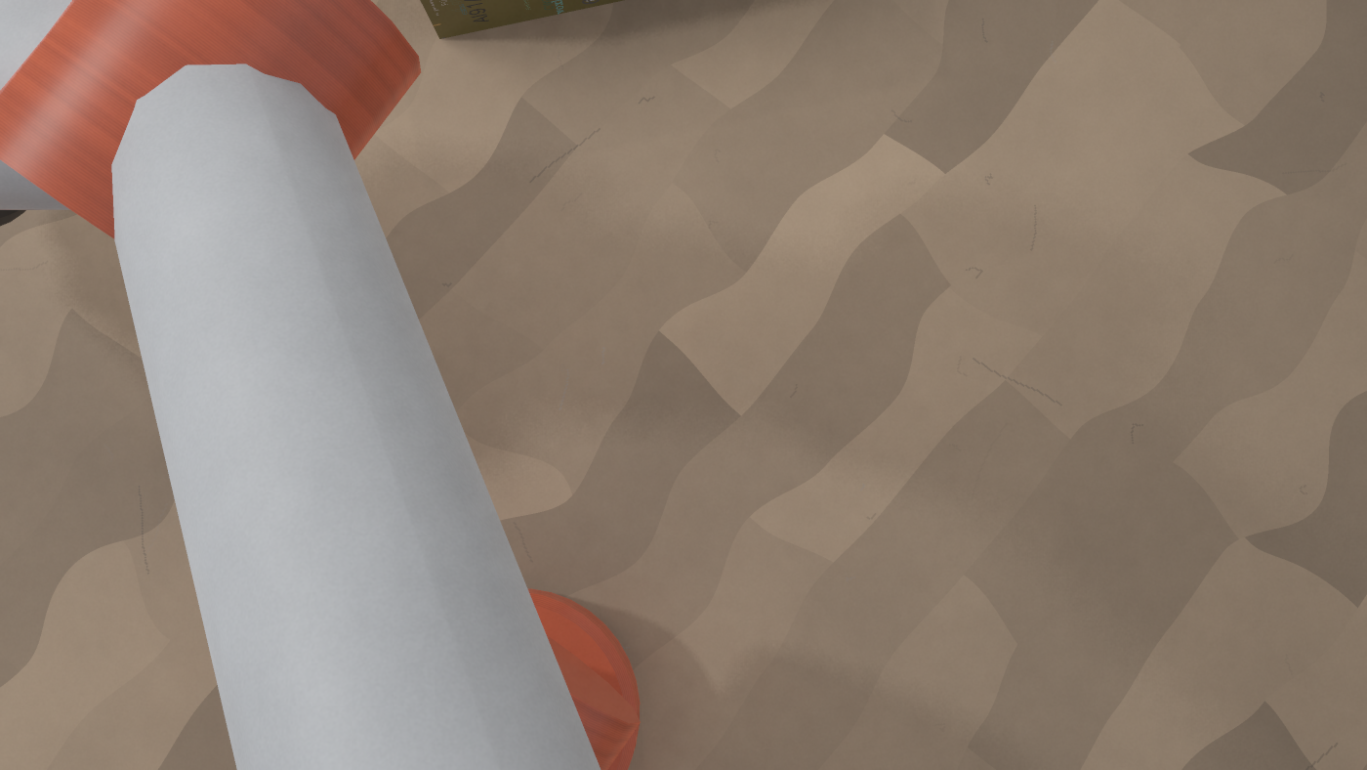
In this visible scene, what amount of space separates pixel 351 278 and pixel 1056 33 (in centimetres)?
38.1

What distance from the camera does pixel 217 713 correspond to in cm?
48.1

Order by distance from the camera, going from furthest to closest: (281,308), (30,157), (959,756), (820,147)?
(820,147)
(959,756)
(30,157)
(281,308)

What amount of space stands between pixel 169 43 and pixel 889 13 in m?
0.335

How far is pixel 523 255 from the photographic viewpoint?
505mm

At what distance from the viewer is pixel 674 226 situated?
1.660 feet

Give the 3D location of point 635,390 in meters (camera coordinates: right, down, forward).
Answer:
(-0.020, 0.002, 0.497)

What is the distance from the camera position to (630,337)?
0.500 m

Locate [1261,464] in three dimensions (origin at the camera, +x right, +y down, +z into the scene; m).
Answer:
(0.239, 0.033, 0.490)

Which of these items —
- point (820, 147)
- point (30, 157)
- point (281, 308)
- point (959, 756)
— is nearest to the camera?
point (281, 308)

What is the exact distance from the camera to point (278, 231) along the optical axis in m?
0.242

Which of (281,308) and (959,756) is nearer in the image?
(281,308)

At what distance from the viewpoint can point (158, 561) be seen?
1.605 ft

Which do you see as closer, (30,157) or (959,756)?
(30,157)

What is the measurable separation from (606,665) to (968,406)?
0.183 meters

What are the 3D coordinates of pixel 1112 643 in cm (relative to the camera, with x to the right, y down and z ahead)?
(17.4, 10.5, 48.1)

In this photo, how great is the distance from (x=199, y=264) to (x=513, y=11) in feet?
0.989

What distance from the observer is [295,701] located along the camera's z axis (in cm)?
18.8

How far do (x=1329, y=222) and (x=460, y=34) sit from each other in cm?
38.1

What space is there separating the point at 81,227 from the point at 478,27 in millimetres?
191

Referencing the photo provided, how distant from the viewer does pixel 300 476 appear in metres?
0.208

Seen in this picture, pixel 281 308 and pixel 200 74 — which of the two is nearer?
pixel 281 308

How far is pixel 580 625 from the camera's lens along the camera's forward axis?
0.450 m
